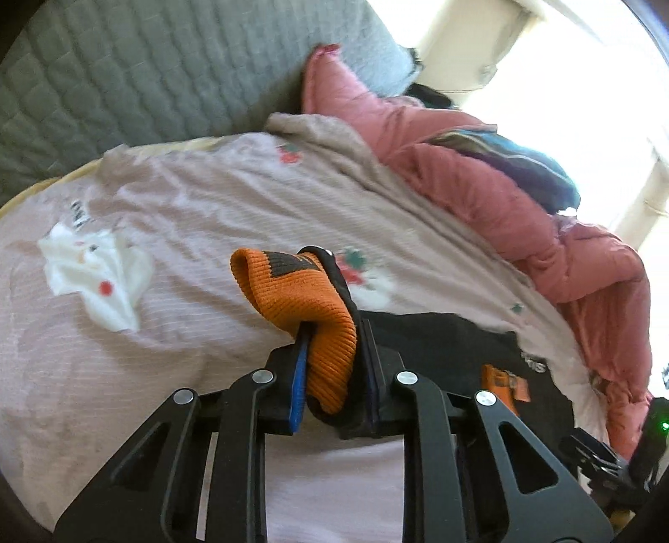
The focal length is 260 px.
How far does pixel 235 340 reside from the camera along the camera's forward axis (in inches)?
7.28

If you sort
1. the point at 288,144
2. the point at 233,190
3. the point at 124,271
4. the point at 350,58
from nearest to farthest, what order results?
the point at 124,271, the point at 233,190, the point at 288,144, the point at 350,58

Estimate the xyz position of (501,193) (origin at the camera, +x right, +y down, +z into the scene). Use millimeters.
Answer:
(397, -184, 505)

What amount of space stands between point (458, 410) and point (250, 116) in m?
0.605

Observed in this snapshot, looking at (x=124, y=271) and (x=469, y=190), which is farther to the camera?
(x=469, y=190)

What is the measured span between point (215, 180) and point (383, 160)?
395 millimetres

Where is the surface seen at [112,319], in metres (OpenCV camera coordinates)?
(-0.157, 0.035, 0.132)

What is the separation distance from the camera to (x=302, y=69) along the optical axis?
0.514 metres

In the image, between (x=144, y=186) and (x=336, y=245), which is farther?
(x=336, y=245)

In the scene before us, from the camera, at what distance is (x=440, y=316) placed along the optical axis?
31.1 centimetres

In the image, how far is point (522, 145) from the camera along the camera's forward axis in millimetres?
548

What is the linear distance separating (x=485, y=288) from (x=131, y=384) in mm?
551

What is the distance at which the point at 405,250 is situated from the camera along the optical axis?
39.5 centimetres

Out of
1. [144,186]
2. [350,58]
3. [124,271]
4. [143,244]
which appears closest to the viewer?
[124,271]

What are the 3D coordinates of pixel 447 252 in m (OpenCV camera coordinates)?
(0.222, -0.037, 0.476)

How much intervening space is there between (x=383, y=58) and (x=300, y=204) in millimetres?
1019

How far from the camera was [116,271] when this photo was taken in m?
0.154

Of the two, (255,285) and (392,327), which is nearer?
(255,285)

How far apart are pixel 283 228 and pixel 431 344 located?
0.220 metres

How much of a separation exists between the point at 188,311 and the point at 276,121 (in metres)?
0.419

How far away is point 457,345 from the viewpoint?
29.2 cm

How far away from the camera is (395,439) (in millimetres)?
169

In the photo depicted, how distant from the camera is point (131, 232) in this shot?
192 millimetres
